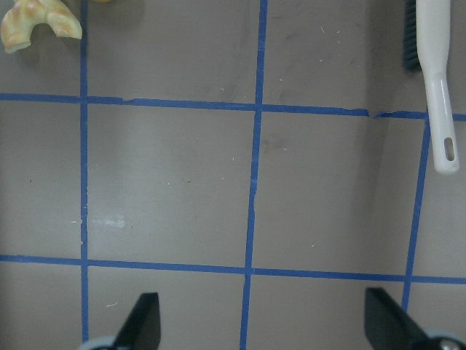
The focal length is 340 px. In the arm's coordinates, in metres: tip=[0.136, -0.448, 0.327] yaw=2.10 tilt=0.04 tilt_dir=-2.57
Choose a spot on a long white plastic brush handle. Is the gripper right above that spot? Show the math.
Long white plastic brush handle: pixel (432, 12)
Where the gripper would land: (245, 202)
Gap right in the image ≈ 0.224 m
Gap up in the image ≈ 0.231 m
Image right, in the arm's axes = (cos(yaw), sin(yaw)) = (cos(2.10), sin(2.10)) = (-0.505, 0.863)
Image up, in the arm's axes = (-sin(yaw), cos(yaw)) = (-0.863, -0.505)
Move = gap right × image right + gap up × image up = 0.224 × (-0.505, 0.863) + 0.231 × (-0.863, -0.505) = (-0.312, 0.077) m
Goal = tip + move = (0.136, -0.448) + (-0.312, 0.077) = (-0.176, -0.371) m
Length of the move = √((-0.312)² + 0.077²) = 0.321 m
Lined up (within 0.02 m)? 0.321 ≥ 0.02, so no
